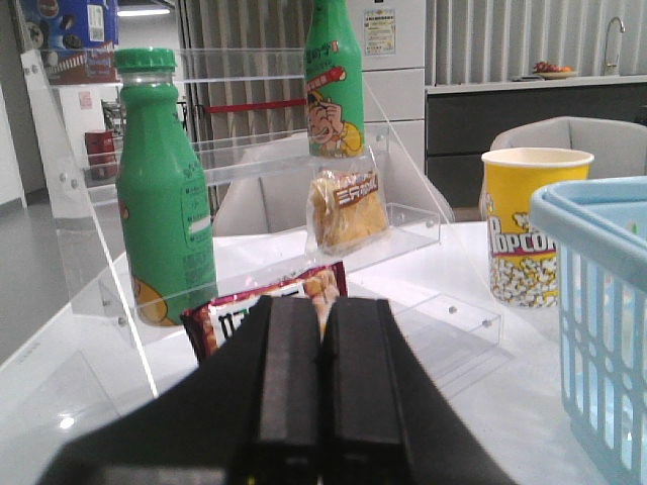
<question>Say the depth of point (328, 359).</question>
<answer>9.3 cm.</answer>
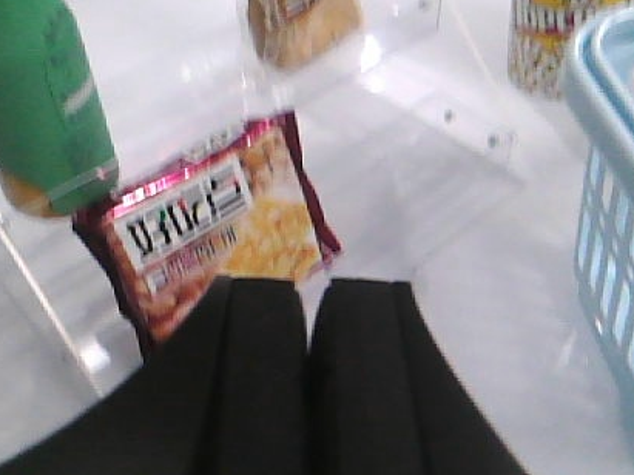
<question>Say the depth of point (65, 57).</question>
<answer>36.3 cm.</answer>
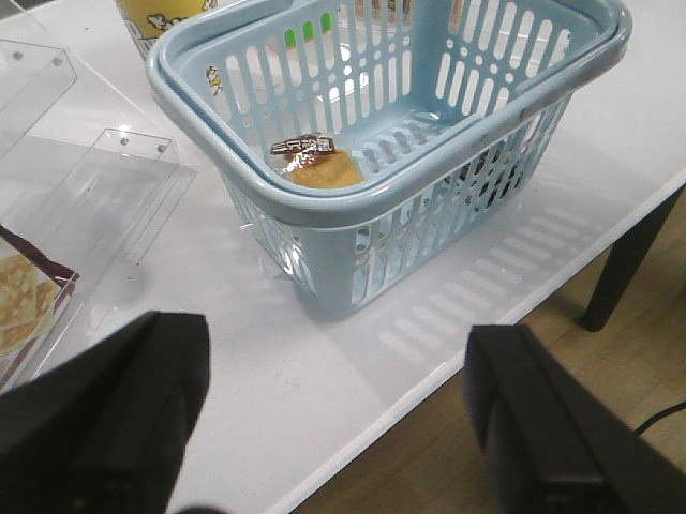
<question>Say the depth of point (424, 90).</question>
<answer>58.5 cm.</answer>
